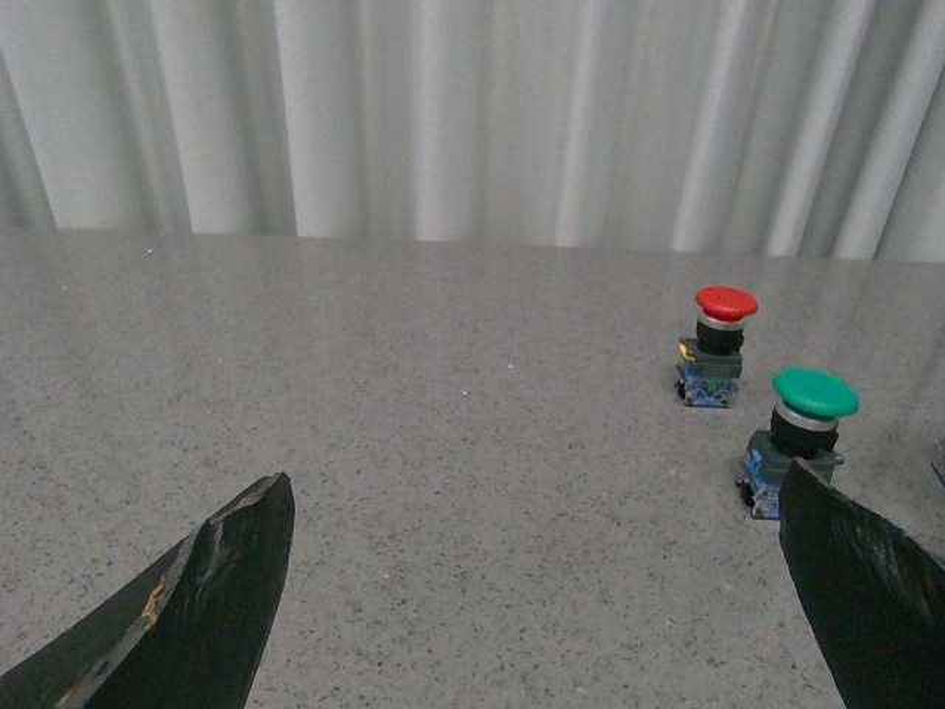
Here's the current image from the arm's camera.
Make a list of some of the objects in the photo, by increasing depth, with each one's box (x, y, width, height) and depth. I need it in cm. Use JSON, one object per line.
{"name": "green push button", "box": [774, 368, 85, 51], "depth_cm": 27.7}
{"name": "red push button", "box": [695, 285, 64, 37], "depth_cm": 36.5}

